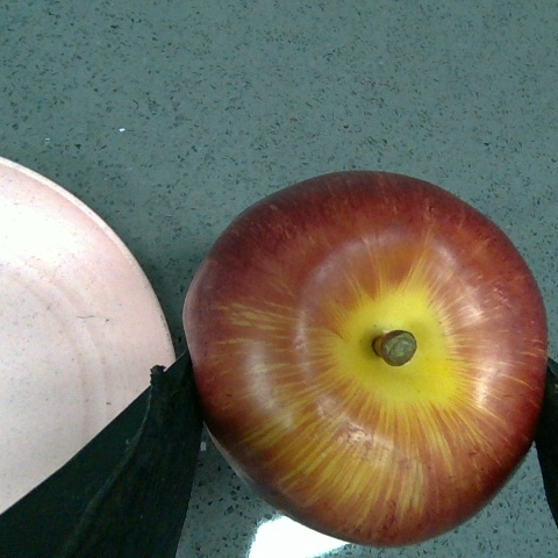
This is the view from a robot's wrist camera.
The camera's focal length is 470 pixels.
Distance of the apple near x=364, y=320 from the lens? Its depth is about 8.1 centimetres.
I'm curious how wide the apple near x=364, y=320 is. My estimate is 7.1 centimetres.
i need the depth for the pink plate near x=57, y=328 The depth is 18.5 centimetres.
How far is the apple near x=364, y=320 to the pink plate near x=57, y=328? Around 15.4 centimetres.
